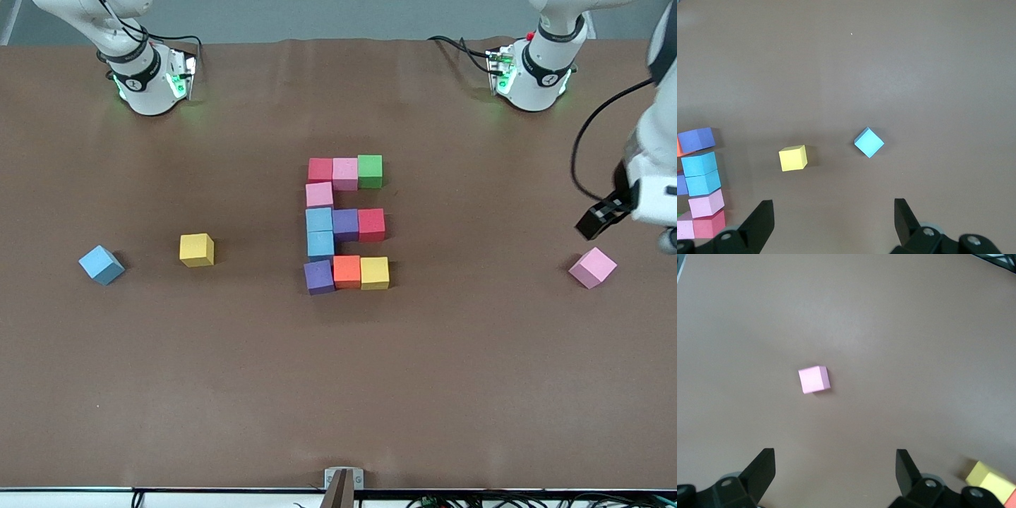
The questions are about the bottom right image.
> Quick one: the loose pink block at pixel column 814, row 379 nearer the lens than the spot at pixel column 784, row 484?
yes
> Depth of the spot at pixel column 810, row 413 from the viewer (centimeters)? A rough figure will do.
62 centimeters
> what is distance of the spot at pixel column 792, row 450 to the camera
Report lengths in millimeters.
635 millimeters
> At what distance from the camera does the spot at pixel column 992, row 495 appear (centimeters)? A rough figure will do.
10 centimeters
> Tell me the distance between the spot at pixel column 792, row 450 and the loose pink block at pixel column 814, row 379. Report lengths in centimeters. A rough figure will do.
25 centimeters
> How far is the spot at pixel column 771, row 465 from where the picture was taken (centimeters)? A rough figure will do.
15 centimeters
